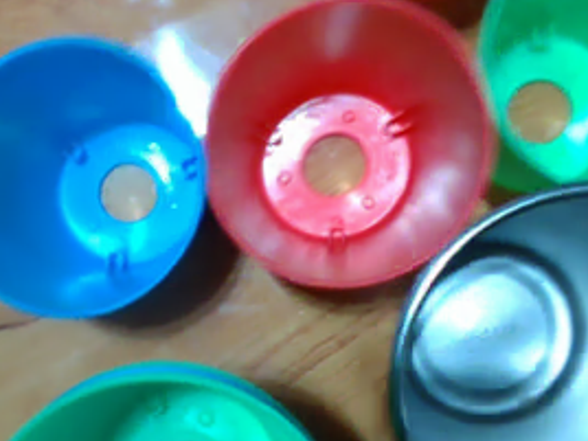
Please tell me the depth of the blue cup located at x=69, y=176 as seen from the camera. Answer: Its depth is about 35.8 centimetres.
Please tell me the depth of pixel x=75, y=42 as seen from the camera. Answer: Its depth is about 26.6 centimetres.
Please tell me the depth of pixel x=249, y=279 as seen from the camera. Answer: Its depth is about 36.3 centimetres.
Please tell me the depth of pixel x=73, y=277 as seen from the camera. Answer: Its depth is about 32.2 centimetres.
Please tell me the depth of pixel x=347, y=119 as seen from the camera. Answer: Its depth is about 36.1 centimetres.
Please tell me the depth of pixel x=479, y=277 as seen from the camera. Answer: Its depth is about 36.2 centimetres.
